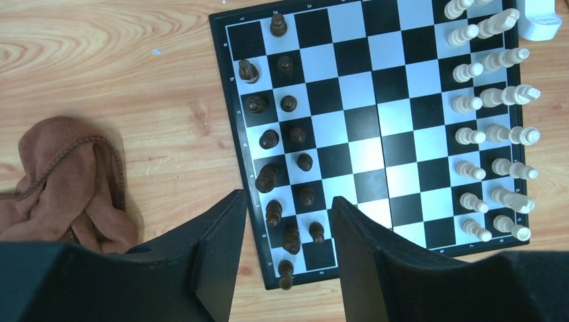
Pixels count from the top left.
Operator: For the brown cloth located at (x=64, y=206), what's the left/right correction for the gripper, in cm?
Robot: 20.7 cm to the left
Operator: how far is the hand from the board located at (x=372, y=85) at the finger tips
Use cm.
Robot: roughly 17.5 cm
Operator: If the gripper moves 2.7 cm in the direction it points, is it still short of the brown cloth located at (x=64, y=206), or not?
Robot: yes
